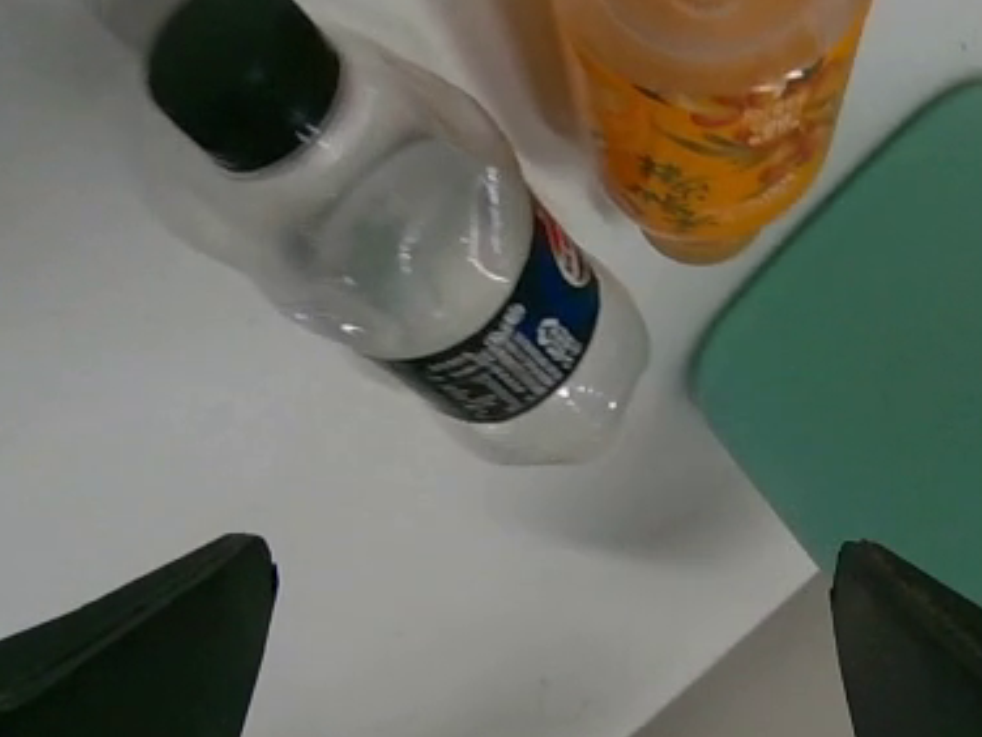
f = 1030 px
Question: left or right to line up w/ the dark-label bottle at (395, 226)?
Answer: Left, as far as I can tell.

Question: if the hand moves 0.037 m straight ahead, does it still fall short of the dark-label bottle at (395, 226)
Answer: yes

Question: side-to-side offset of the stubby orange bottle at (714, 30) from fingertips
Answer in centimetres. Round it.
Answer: That's 3 cm to the right.

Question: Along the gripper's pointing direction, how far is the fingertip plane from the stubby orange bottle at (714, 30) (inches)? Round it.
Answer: 4 in from the fingertips.

